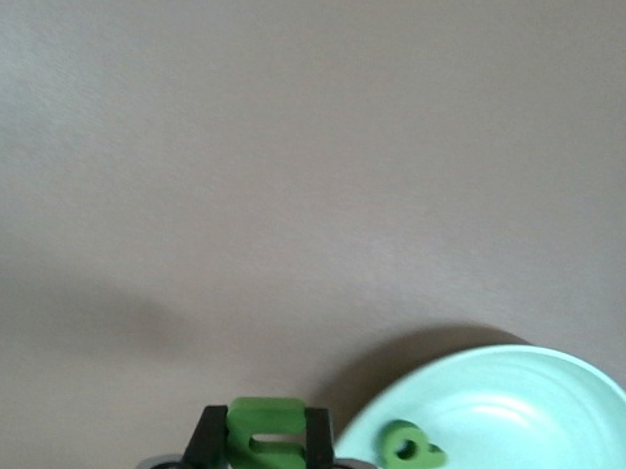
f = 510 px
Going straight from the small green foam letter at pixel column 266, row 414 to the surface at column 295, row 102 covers 14.8 cm.
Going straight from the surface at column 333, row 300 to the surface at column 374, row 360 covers 3.8 cm.
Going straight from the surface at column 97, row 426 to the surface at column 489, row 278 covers 20.6 cm.
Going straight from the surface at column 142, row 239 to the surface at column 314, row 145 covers 9.0 cm.
